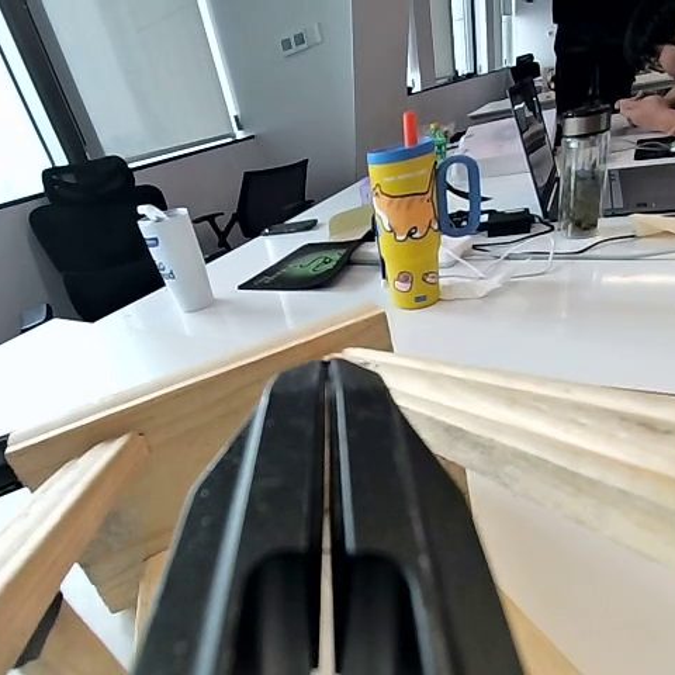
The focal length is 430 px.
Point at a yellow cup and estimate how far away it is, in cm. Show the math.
Location: (409, 193)
Edge pixels: (420, 144), (440, 298)
Span in the image = sqrt((440 - 420)**2 + (298 - 144)**2) = 155 px
True span ~ 20.1 cm
Depth = focal length * true span / span in the image = 430 * 20.1 / 155 = 55.8 cm
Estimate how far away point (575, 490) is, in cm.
7.8
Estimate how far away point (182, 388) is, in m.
0.18
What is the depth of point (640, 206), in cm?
71.7
